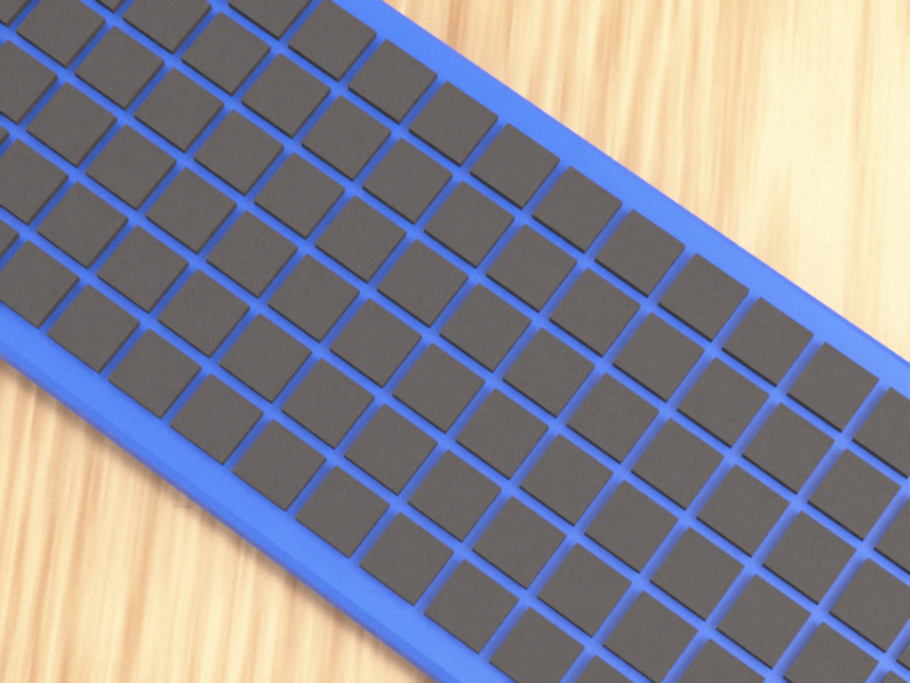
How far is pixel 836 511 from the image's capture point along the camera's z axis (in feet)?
1.897

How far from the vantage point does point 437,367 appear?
0.588 m

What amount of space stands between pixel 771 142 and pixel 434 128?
0.287 feet

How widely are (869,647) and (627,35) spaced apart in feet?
0.560

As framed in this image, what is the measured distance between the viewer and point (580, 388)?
1.935 ft

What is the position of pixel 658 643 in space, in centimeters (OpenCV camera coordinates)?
(4.7, 7.0, 56.9)

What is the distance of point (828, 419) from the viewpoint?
1.918ft

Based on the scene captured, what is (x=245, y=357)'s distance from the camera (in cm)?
58.9

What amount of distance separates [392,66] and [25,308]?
0.358 ft

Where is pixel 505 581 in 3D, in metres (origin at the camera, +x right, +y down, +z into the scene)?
(0.012, 0.057, 0.576)

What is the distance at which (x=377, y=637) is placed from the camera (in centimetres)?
58.3

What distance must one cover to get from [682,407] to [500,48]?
0.364 feet

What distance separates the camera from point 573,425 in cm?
58.4

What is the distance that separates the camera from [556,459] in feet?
1.908

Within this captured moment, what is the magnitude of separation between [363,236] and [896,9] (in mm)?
154

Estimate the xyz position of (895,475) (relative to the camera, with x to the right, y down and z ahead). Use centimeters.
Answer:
(10.5, 3.2, 58.4)

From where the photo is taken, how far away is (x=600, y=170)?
0.606 metres

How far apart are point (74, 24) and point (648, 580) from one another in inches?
7.87
